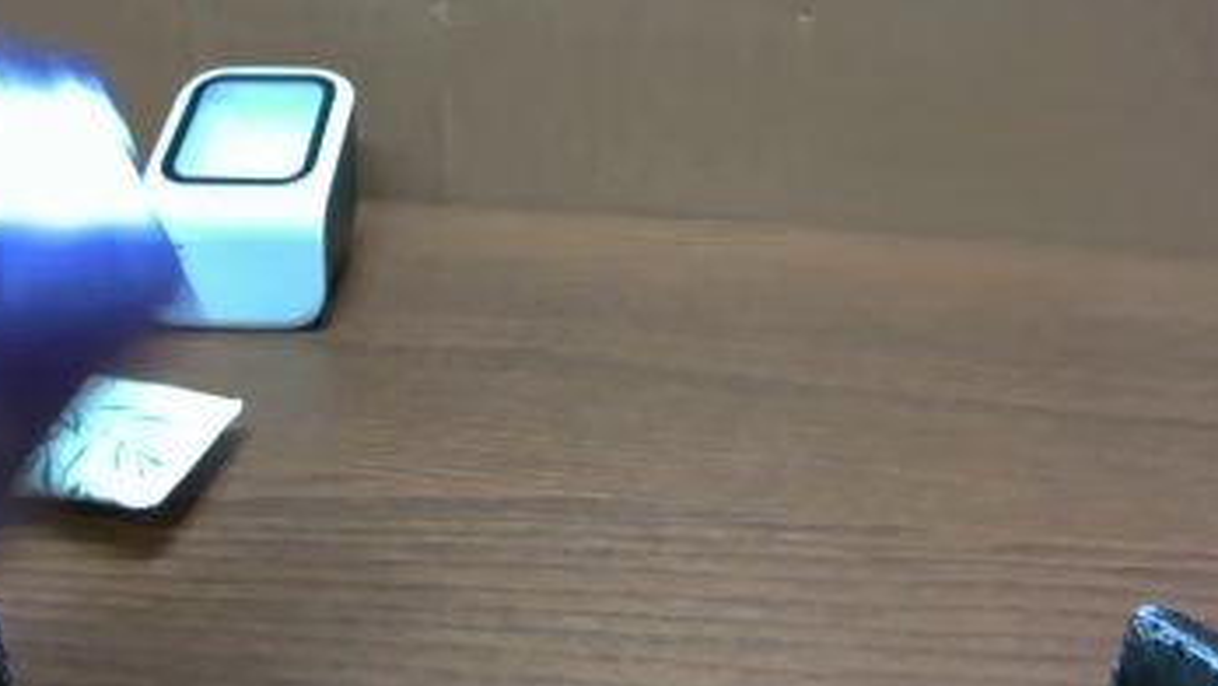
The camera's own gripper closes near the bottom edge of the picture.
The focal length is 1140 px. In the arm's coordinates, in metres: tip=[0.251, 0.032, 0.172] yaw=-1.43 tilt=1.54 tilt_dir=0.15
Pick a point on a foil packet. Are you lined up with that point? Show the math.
Foil packet: at (134, 446)
Going straight down, the gripper lands: below the picture
Gap right in the picture ≈ -0.149 m
Gap up in the picture ≈ 0.253 m
Picture right, in the arm's axes = (cos(yaw), sin(yaw)) = (cos(-1.43), sin(-1.43)) = (0.140, -0.990)
Picture up, in the arm's axes = (-sin(yaw), cos(yaw)) = (0.990, 0.140)
Move = gap right × picture right + gap up × picture up = -0.149 × (0.140, -0.990) + 0.253 × (0.990, 0.140) = (0.230, 0.183) m
Target = tip + move = (0.251, 0.032) + (0.230, 0.183) = (0.481, 0.215) m
Length of the move = √(0.230² + 0.183²) = 0.294 m
Lined up (within 0.02 m)? 0.294 ≥ 0.02, so no
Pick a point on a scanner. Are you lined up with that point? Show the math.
Scanner: at (257, 190)
Going straight down, the gripper lands: below the picture
Gap right in the picture ≈ -0.139 m
Gap up in the picture ≈ 0.402 m
Picture right, in the arm's axes = (cos(yaw), sin(yaw)) = (cos(-1.43), sin(-1.43)) = (0.140, -0.990)
Picture up, in the arm's axes = (-sin(yaw), cos(yaw)) = (0.990, 0.140)
Move = gap right × picture right + gap up × picture up = -0.139 × (0.140, -0.990) + 0.402 × (0.990, 0.140) = (0.379, 0.194) m
Target = tip + move = (0.251, 0.032) + (0.379, 0.194) = (0.630, 0.226) m
Length of the move = √(0.379² + 0.194²) = 0.426 m
Lined up (within 0.02 m)? 0.426 ≥ 0.02, so no
